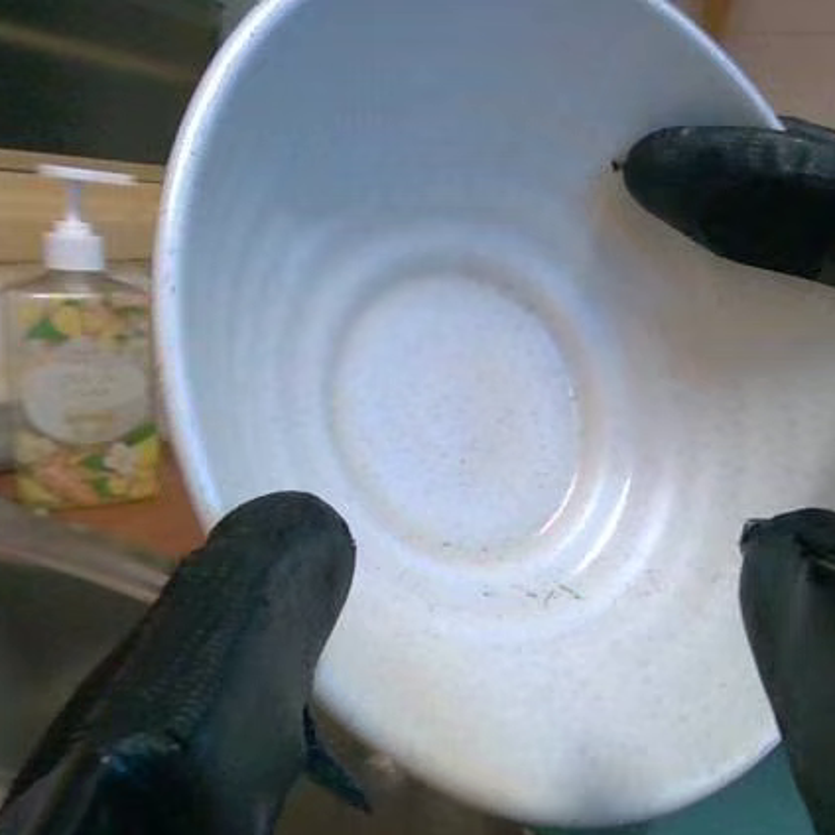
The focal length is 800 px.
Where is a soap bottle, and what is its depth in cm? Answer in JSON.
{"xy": [75, 396], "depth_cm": 42.6}
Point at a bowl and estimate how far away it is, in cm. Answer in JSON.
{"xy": [477, 396], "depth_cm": 20.2}
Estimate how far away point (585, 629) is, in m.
0.20
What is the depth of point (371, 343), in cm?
18.5
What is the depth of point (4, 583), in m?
0.38
